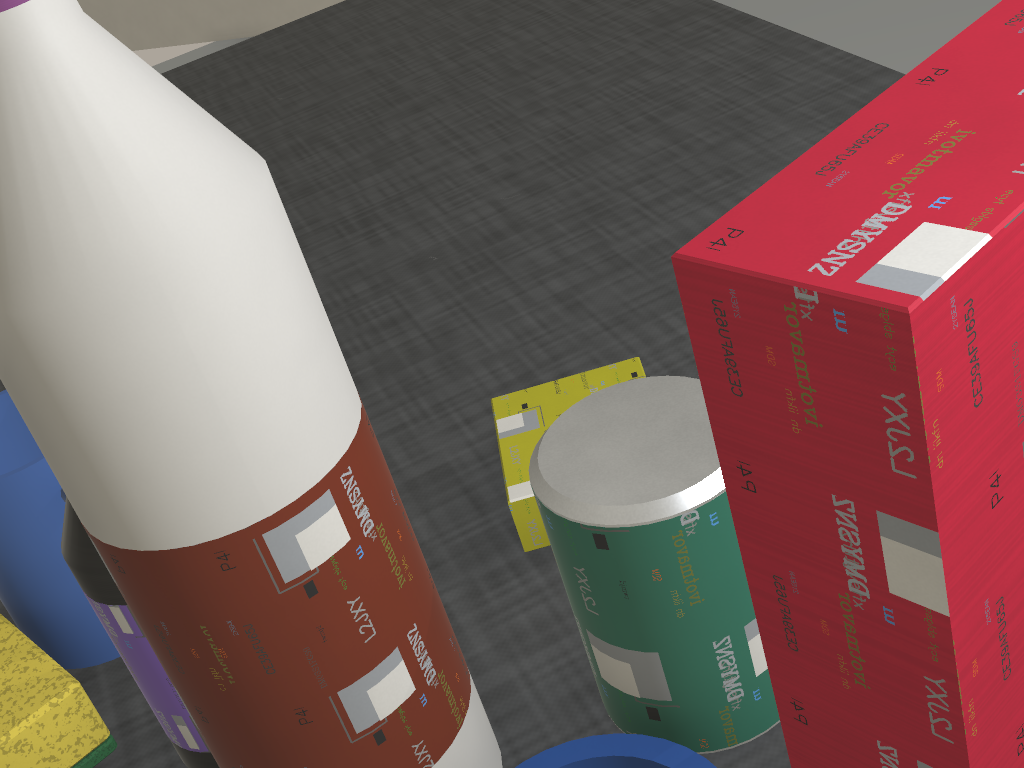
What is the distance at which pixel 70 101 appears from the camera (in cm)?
33.1

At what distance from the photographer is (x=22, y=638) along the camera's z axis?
56.1cm

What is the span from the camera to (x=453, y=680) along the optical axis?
0.449 m

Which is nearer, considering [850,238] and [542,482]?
[850,238]

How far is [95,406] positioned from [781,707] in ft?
0.658

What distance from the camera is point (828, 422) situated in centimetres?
30.1

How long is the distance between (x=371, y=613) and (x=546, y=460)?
7.5cm

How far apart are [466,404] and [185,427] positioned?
1.104ft

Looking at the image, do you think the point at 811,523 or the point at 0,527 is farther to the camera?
the point at 0,527

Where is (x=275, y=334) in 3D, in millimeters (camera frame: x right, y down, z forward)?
(-62, -13, 363)

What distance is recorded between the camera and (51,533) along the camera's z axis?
22.01 inches

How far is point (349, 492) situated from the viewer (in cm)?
39.4

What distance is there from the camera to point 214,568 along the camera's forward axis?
37.9cm

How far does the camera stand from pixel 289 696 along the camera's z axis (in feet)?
1.332

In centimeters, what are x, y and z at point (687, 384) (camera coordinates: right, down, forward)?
(5.7, 0.0, 45.4)

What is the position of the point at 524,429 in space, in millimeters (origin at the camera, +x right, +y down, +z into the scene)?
(5, 20, 604)

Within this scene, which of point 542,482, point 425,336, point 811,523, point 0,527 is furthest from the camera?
point 425,336

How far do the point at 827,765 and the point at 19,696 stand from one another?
312 millimetres

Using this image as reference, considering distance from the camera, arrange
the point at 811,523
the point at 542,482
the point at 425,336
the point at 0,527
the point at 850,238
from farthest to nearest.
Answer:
the point at 425,336 > the point at 0,527 > the point at 542,482 > the point at 811,523 > the point at 850,238

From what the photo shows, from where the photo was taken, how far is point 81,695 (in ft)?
1.741

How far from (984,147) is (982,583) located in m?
0.098

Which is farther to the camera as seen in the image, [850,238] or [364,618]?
[364,618]

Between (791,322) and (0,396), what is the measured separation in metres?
0.418
